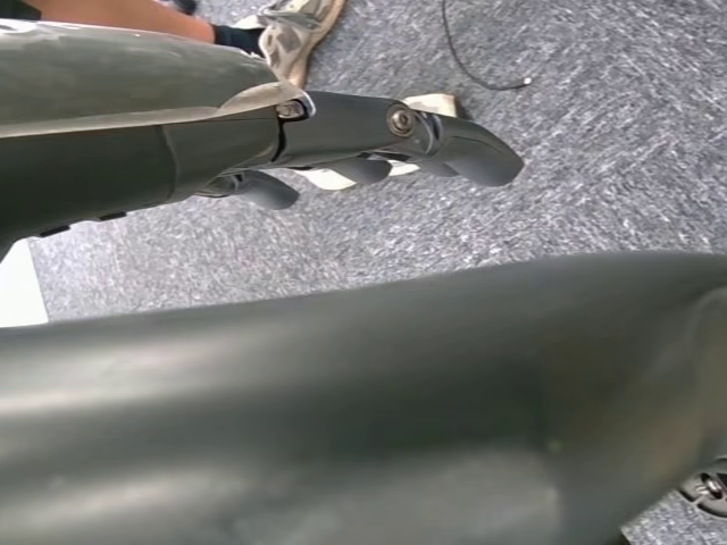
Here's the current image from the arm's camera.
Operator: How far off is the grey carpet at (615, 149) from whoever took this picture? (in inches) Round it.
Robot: 21 inches
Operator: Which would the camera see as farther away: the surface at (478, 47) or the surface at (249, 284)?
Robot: The surface at (249, 284)
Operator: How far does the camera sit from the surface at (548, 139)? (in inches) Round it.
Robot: 23 inches
